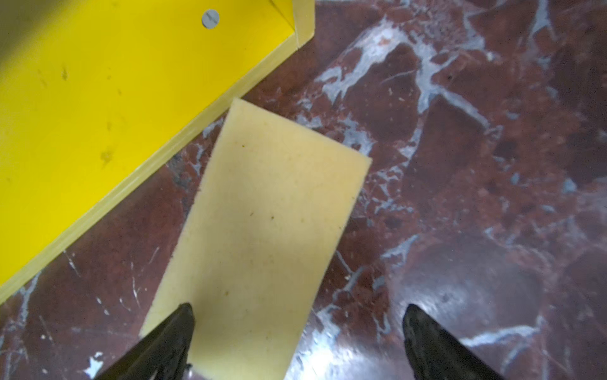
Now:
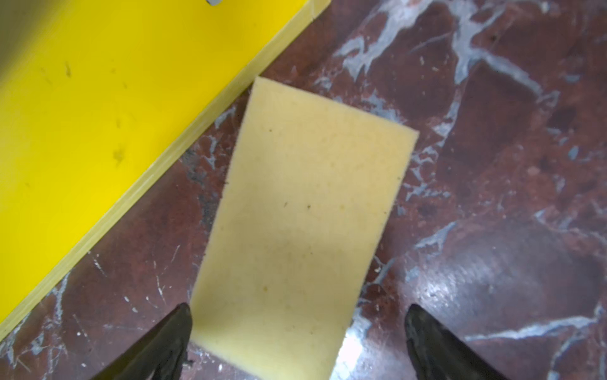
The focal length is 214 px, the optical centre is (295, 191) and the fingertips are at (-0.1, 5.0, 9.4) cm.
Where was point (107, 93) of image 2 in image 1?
[101, 98]
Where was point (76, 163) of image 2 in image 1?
[61, 162]
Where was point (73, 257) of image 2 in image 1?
[47, 256]
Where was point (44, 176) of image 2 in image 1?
[27, 172]
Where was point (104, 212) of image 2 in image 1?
[85, 211]
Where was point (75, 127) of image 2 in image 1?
[65, 127]
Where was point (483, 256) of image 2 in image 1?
[441, 268]
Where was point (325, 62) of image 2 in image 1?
[306, 85]
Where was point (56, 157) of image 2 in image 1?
[42, 155]
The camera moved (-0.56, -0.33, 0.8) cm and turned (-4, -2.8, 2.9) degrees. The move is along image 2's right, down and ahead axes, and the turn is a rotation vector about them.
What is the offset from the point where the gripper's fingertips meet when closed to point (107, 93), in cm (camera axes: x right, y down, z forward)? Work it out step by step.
In image 1: (101, 98)
Lens distortion: small
With the camera's turn undone = (101, 98) rotated by (4, 2.8, -2.9) degrees = (109, 94)
Parallax in x = 109 - 107 = 2 px, too small to triangulate
Depth by eye: about 11.2 cm
Right of the camera: about -9.8 cm
Down from the camera: about -4.8 cm
From the fingertips = (right, down, depth) - fingertips = (-9.8, -4.8, 11.2) - (-0.1, 5.0, 9.4) = (-9.7, -9.8, 1.8) cm
If I closed now, would that point be between the fingertips? no
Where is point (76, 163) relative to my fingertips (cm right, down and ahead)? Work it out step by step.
In image 1: (61, 162)
Lens distortion: small
With the camera's turn undone = (61, 162) rotated by (4, 2.8, -2.9) degrees = (79, 160)
Parallax in x = 79 - 76 = 3 px, too small to triangulate
Depth by eye: about 11.6 cm
Right of the camera = (x - centre x) * depth / focal length = (76 - 295) * 11.6 / 214 = -11.9 cm
Down from the camera = (y - centre y) * depth / focal length = (163 - 191) * 11.6 / 214 = -1.5 cm
From the fingertips = (right, down, depth) - fingertips = (-11.9, -1.5, 11.6) - (-0.1, 5.0, 9.4) = (-11.8, -6.5, 2.2) cm
If I closed now, would that point be between the fingertips? no
